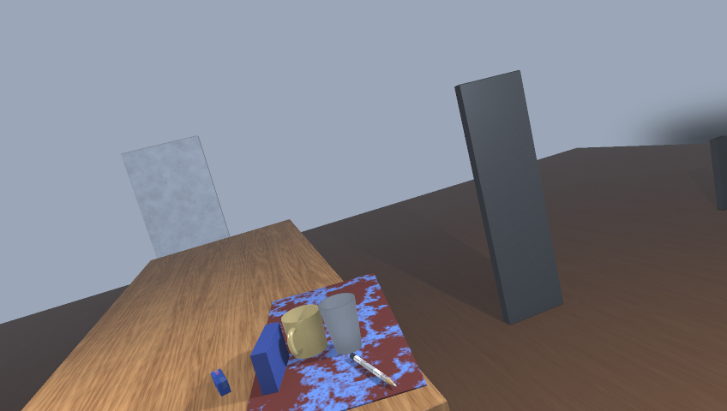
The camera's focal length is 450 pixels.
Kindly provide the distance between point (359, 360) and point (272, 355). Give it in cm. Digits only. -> 14.8
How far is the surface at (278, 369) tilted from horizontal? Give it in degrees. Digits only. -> 90
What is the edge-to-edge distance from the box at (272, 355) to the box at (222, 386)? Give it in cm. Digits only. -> 6.8
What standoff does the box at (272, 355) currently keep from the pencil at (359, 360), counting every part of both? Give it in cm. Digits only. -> 12.2
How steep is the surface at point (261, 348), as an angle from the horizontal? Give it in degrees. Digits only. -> 2
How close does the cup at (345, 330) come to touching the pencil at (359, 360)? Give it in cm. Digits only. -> 1.6
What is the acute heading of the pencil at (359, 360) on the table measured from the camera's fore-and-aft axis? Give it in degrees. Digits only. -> 28
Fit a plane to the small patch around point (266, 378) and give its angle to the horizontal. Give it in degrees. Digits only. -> 90
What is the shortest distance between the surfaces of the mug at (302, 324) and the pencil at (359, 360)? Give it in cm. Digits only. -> 7.7
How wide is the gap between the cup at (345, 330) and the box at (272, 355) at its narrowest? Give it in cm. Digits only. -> 8.5
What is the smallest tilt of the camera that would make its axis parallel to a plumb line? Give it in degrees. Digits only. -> 80
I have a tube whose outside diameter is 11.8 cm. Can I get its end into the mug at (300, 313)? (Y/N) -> N.
